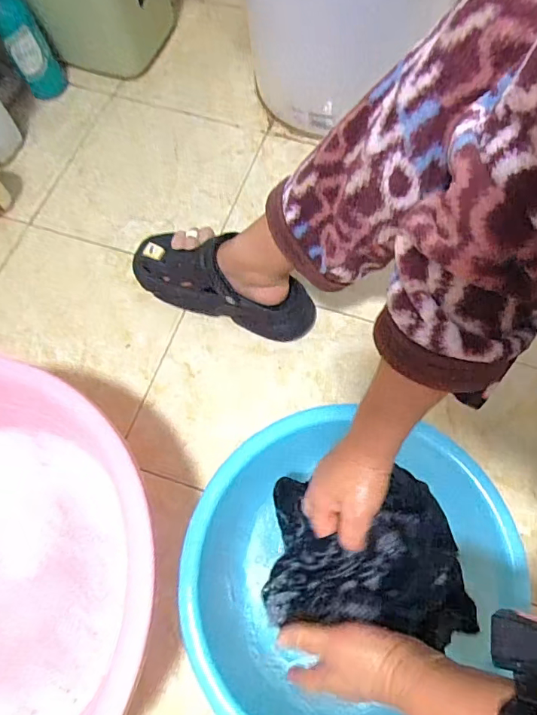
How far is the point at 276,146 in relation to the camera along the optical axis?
2.814 ft

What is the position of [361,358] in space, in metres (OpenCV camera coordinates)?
(0.142, 0.002, 0.687)

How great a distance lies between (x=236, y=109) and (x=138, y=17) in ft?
0.77

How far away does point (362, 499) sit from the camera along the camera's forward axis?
15.50 inches

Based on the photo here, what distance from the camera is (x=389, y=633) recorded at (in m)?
0.37

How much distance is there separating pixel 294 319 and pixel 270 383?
104 millimetres

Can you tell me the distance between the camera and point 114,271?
0.78 m

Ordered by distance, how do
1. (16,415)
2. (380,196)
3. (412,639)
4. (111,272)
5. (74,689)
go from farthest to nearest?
(111,272) → (16,415) → (74,689) → (380,196) → (412,639)

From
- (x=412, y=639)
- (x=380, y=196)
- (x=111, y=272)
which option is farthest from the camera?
(x=111, y=272)

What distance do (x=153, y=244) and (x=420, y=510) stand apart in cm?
49.7

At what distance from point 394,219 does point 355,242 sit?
0.06m

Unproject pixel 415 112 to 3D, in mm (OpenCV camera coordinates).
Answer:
(115, -190, 352)

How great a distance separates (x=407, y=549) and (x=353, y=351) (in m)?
0.34

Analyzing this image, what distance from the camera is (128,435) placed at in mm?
662

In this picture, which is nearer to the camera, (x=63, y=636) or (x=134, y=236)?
(x=63, y=636)

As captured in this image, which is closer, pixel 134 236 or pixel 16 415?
pixel 16 415

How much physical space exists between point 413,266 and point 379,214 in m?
0.14

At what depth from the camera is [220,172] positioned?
33.60 inches

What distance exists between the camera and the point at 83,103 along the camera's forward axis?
95.3 cm

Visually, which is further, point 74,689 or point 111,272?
point 111,272

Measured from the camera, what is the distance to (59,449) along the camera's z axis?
0.61 m

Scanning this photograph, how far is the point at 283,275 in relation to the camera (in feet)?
2.07

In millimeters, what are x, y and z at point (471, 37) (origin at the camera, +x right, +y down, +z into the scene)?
(135, -212, 298)
